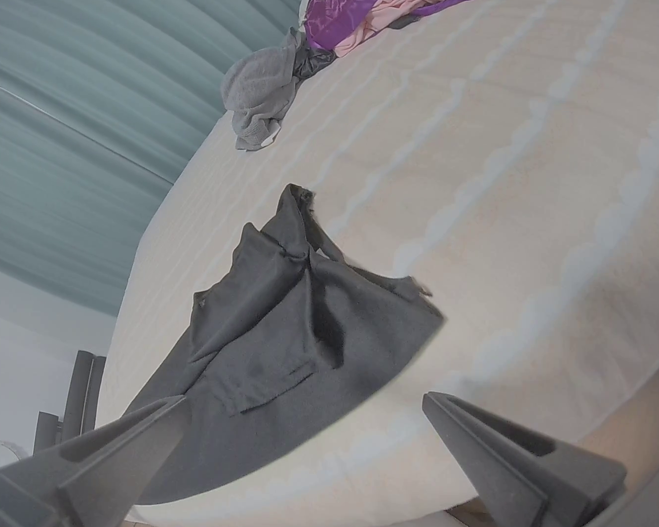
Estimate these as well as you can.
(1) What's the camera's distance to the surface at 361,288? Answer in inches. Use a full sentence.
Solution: The estimated depth of the surface at 361,288 from the camera is 6.0 inches.
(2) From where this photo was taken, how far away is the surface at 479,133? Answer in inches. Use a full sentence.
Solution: The distance from the camera to the surface at 479,133 comes out to 6.2 inches.
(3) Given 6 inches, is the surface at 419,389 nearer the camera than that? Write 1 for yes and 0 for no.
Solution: 1
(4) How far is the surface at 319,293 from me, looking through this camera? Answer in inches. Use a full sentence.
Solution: From the lens, the surface at 319,293 is about 6.9 inches away.
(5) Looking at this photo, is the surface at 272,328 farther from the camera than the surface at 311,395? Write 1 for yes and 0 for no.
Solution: 1
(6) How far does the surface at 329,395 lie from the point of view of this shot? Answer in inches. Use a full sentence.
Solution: The surface at 329,395 lies at roughly 5.5 inches from the camera.
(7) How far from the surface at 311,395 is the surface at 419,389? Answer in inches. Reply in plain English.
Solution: Straight-line distance, the surface at 419,389 to the surface at 311,395: 2.6 inches.
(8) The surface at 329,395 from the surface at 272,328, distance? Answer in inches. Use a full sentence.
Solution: The direct distance between the surface at 329,395 and the surface at 272,328 works out to 2.9 inches.
